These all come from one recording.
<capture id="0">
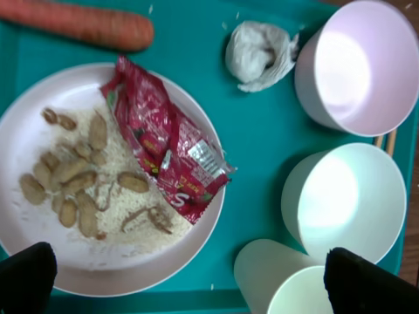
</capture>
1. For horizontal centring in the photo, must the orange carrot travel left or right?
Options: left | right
right
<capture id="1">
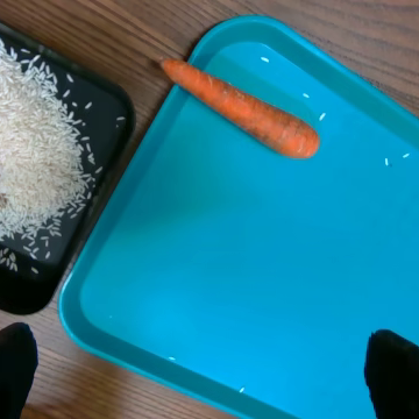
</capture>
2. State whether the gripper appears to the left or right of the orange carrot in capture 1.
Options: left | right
left
